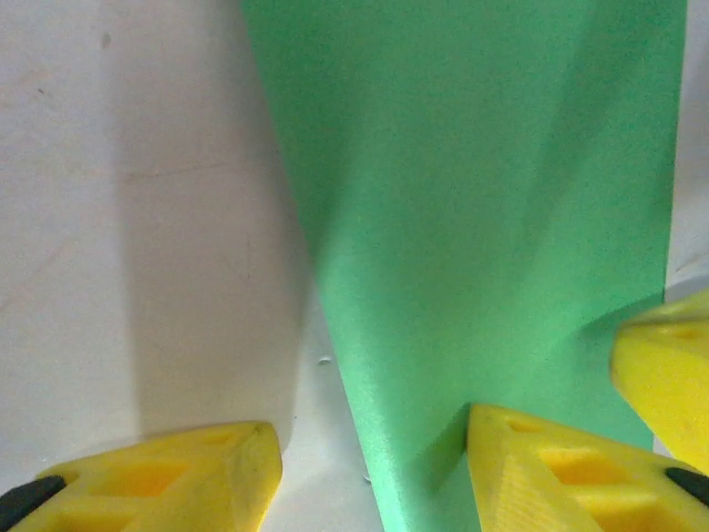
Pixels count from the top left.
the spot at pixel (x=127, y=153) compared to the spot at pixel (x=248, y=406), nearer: The spot at pixel (x=127, y=153).
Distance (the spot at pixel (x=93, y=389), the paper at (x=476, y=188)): 80 mm.
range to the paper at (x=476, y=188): 88 mm.
